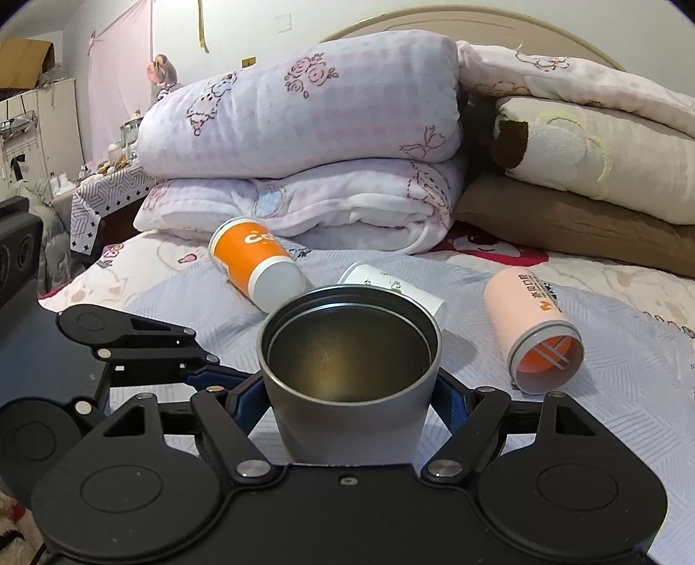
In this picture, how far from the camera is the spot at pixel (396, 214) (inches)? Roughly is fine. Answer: 17
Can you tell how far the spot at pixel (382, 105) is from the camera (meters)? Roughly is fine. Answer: 0.36
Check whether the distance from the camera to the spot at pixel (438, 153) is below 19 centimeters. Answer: No.
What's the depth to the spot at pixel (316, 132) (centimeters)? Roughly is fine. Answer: 40
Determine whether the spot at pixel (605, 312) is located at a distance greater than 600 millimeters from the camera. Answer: No.
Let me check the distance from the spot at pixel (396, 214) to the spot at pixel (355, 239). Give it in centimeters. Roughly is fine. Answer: 7
